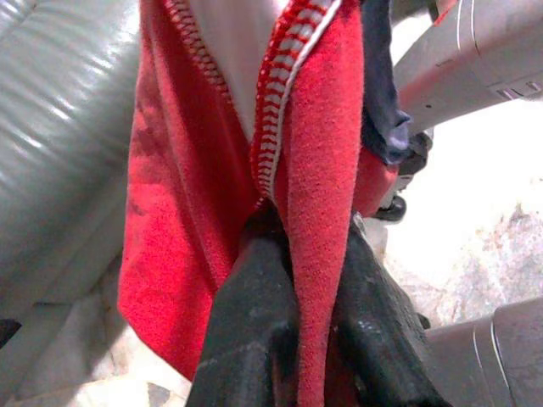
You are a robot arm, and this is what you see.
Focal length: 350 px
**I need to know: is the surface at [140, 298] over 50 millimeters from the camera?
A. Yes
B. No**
A.

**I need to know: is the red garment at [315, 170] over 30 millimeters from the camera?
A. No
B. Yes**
B.

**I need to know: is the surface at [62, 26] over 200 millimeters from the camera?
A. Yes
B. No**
A.

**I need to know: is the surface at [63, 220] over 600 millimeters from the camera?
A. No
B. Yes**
A.

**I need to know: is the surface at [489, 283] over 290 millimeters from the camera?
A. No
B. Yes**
B.

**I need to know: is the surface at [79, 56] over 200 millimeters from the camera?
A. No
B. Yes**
B.

